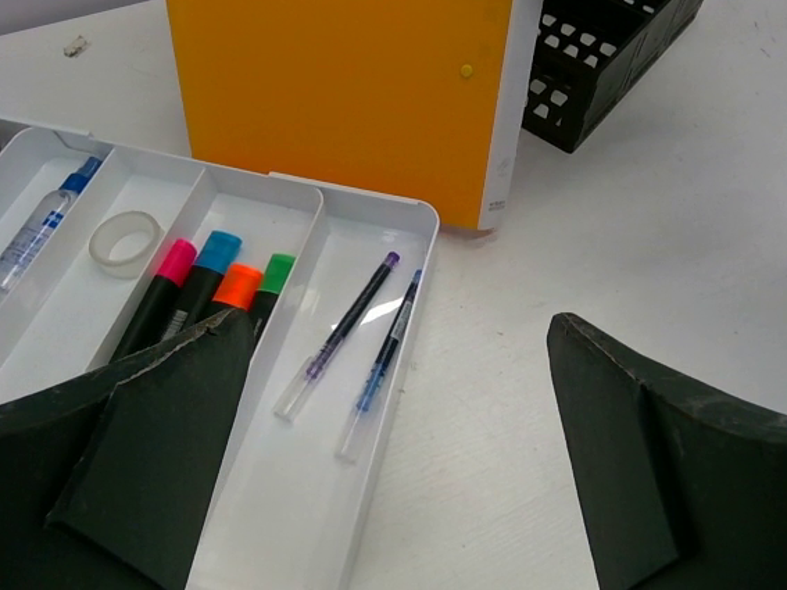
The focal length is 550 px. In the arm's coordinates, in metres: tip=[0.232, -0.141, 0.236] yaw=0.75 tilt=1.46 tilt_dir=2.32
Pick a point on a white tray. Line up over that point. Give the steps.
White tray: pixel (290, 507)
Where the gripper would land: (401, 486)
Gap right in the image ≈ -0.067 m
Gap up in the image ≈ -0.013 m
Image right, in the arm's axes = (cos(yaw), sin(yaw)) = (cos(0.75), sin(0.75)) = (0.732, 0.682)
Image up, in the arm's axes = (-sin(yaw), cos(yaw)) = (-0.682, 0.732)
Move = gap right × image right + gap up × image up = -0.067 × (0.732, 0.682) + (-0.013) × (-0.682, 0.732) = (-0.040, -0.055) m
New position = tip + move = (0.232, -0.141) + (-0.040, -0.055) = (0.192, -0.196) m
Length of the move = √((-0.040)² + (-0.055)²) = 0.068 m
Already lined up (within 0.02 m)? 0.068 ≥ 0.02, so no
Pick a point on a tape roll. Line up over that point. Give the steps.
Tape roll: pixel (129, 222)
Where the gripper would land: (401, 486)
Gap right in the image ≈ -0.214 m
Gap up in the image ≈ 0.183 m
Image right, in the arm's axes = (cos(yaw), sin(yaw)) = (cos(0.75), sin(0.75)) = (0.732, 0.682)
Image up, in the arm's axes = (-sin(yaw), cos(yaw)) = (-0.682, 0.732)
Move = gap right × image right + gap up × image up = -0.214 × (0.732, 0.682) + 0.183 × (-0.682, 0.732) = (-0.281, -0.012) m
New position = tip + move = (0.232, -0.141) + (-0.281, -0.012) = (-0.049, -0.153) m
Length of the move = √((-0.281)² + (-0.012)²) = 0.281 m
Already lined up (within 0.02 m)? 0.281 ≥ 0.02, so no
